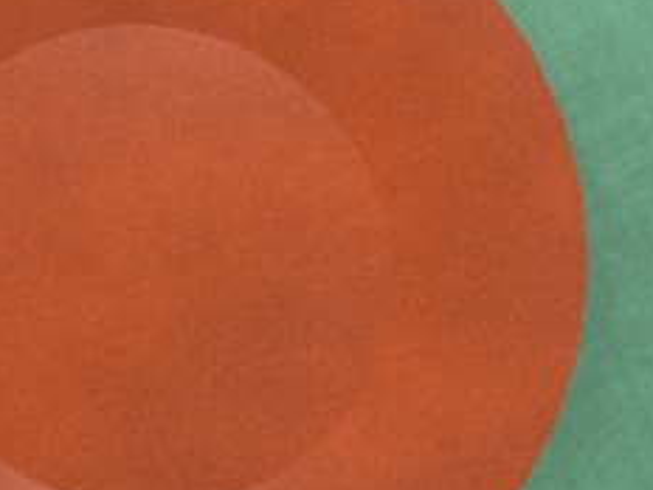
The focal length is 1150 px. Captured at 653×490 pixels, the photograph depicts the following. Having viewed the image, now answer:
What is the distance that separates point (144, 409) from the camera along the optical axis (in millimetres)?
314

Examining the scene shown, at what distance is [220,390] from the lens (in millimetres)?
313

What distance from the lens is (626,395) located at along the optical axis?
321mm

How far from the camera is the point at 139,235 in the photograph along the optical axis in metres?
0.303

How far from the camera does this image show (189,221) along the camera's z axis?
11.92 inches

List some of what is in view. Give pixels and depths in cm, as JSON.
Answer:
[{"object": "plate", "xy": [133, 246], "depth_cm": 30.4}]

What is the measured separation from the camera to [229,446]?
1.040ft

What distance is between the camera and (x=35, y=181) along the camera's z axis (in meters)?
0.299
